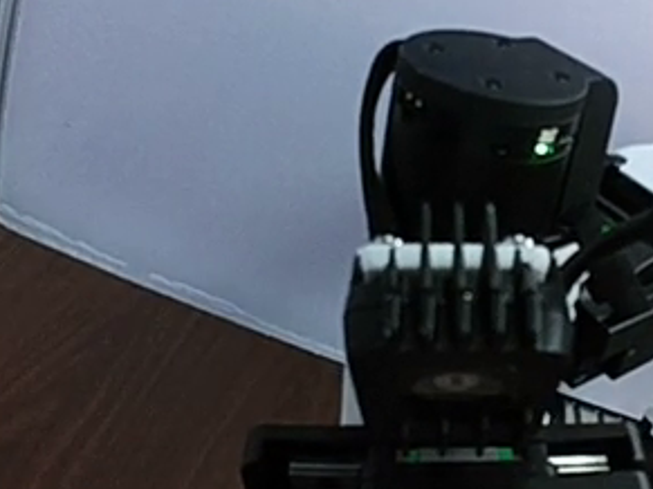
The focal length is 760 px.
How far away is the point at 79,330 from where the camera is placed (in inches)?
27.28

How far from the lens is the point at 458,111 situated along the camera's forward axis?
192mm

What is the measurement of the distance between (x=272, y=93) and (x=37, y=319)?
1.037 ft

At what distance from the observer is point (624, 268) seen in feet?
0.825

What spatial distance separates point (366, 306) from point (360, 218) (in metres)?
0.646

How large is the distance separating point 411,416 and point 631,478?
6.0cm

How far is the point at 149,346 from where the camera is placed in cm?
70.5

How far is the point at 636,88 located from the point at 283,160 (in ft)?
1.154

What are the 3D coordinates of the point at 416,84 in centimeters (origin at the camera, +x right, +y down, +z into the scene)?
(2.3, -4.3, 19.7)

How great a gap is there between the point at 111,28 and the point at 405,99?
2.087 feet

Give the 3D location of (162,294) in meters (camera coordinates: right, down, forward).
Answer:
(-0.172, 0.052, 0.780)

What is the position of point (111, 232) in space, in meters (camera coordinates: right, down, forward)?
(-0.248, -0.014, 0.847)

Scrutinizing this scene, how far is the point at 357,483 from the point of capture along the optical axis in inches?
6.76

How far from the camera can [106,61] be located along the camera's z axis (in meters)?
0.771

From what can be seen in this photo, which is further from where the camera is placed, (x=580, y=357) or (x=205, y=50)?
(x=205, y=50)

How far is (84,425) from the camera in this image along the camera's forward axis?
23.27 inches

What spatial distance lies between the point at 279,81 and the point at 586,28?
298 mm

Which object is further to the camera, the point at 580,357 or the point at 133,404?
the point at 133,404

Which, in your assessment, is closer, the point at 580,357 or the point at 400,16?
the point at 580,357

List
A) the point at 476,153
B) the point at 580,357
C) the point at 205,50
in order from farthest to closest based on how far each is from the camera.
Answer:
the point at 205,50 > the point at 580,357 > the point at 476,153

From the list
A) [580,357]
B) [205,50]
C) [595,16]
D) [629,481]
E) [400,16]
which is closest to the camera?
[629,481]

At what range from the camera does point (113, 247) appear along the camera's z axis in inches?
33.61

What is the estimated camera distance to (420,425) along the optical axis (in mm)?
150
